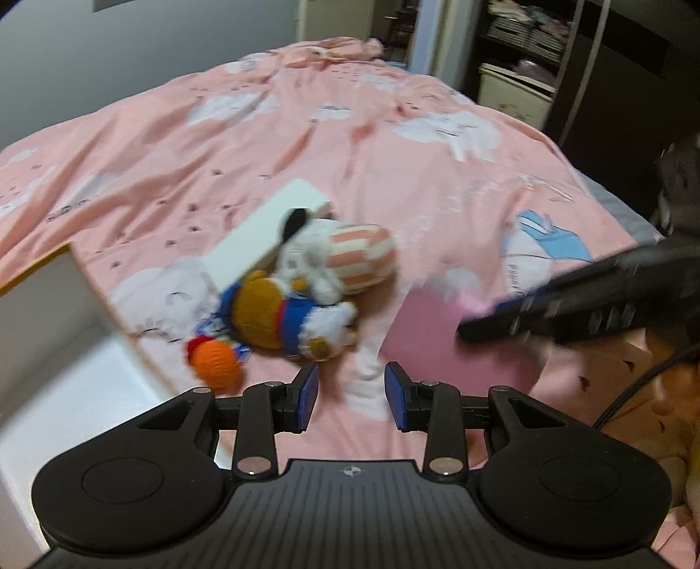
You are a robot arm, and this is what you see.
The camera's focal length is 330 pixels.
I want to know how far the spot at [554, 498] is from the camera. 43 mm
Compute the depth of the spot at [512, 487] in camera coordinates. 48 mm
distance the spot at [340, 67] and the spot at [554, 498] 1240 mm
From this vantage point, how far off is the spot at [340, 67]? 957 mm
